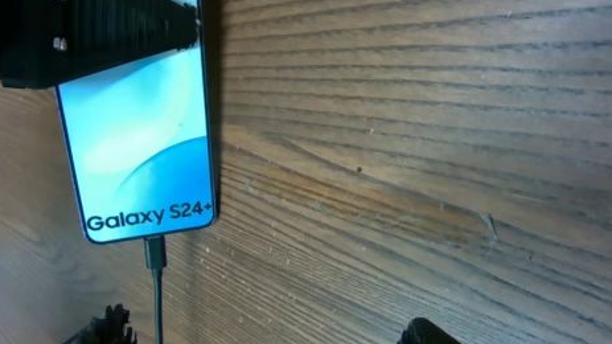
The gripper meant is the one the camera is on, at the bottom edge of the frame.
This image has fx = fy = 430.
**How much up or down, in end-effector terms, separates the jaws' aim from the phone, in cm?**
1.0cm up

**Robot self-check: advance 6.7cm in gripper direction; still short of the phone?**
yes

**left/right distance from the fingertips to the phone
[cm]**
7.7cm to the left

